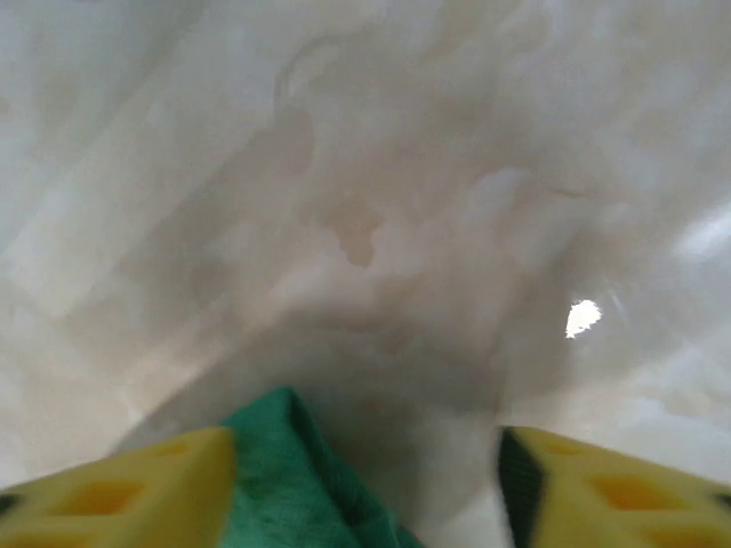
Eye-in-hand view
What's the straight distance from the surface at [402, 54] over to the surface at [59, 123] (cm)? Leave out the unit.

6.9

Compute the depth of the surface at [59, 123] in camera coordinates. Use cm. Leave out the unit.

8.9

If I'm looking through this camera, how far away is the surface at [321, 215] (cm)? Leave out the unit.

9.1

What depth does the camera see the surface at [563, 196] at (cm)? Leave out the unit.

8.6

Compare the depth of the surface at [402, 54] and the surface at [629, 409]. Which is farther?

surface at [629, 409]

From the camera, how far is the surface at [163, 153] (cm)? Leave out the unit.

8.9

